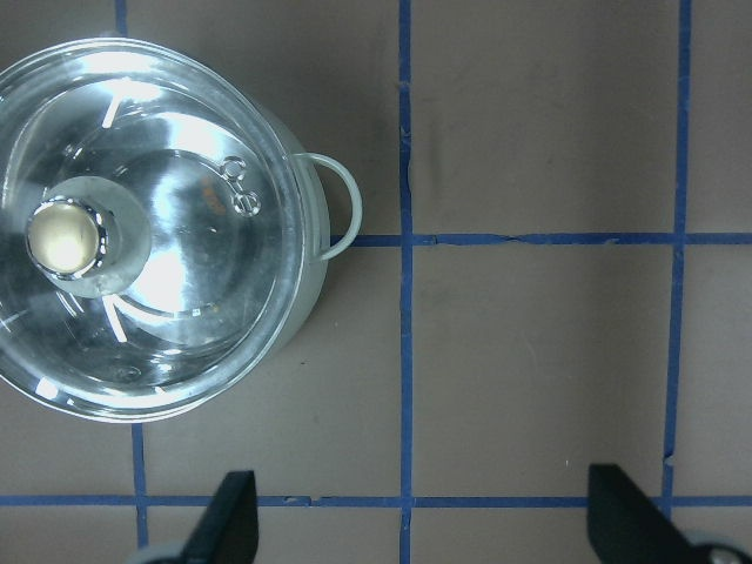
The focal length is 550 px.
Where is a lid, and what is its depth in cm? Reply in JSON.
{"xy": [205, 288], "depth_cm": 41.8}
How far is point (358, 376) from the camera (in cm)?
48.6
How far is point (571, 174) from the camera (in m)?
0.466
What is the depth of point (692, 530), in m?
0.491
